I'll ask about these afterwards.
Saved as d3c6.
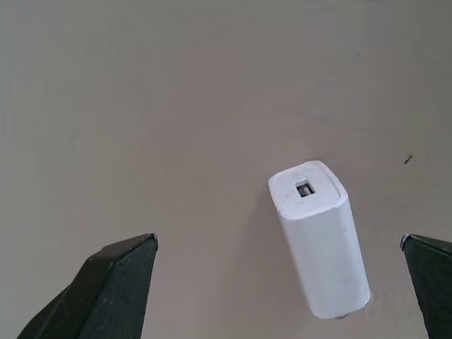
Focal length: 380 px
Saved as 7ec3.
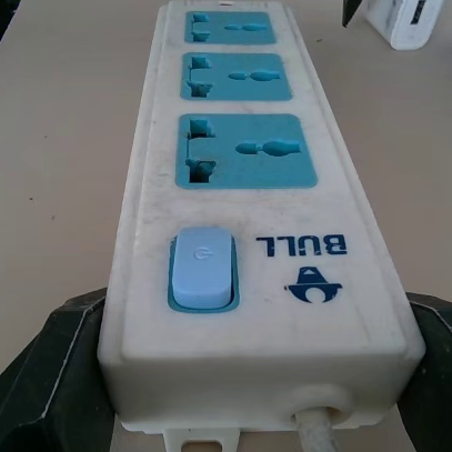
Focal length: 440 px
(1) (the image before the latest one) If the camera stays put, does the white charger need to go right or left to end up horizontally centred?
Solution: Left.
